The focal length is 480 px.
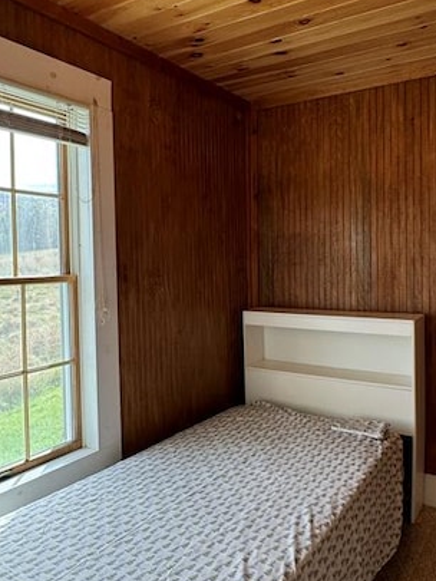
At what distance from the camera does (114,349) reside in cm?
227

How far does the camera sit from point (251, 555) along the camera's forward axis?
4.96 feet

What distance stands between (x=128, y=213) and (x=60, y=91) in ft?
2.05

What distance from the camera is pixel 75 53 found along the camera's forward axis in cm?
207

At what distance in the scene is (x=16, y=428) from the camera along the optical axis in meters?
1.99

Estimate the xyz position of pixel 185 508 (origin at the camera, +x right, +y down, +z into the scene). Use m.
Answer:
(-0.12, 0.78, 1.79)

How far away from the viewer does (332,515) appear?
1749 millimetres

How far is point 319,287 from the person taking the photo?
3.13m

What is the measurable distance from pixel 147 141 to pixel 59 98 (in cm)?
55

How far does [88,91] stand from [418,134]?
6.04 feet

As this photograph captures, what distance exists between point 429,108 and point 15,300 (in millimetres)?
2403

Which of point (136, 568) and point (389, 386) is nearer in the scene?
point (136, 568)

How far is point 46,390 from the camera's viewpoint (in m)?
2.10

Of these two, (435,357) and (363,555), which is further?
(435,357)

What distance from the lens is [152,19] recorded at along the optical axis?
6.82 feet

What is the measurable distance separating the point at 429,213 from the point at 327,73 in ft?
3.24

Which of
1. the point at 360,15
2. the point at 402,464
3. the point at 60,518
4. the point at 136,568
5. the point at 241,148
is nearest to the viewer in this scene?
the point at 136,568

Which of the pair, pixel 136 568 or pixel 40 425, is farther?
pixel 40 425

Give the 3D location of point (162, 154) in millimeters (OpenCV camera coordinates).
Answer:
(-296, -737, 2545)

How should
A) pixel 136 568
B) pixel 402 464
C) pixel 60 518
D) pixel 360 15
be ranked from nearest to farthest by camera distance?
pixel 136 568, pixel 60 518, pixel 360 15, pixel 402 464

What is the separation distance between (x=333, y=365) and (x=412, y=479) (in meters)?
0.79

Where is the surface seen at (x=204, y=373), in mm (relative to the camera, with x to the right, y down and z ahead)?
(-81, 479, 2870)

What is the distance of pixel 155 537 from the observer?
5.28 ft
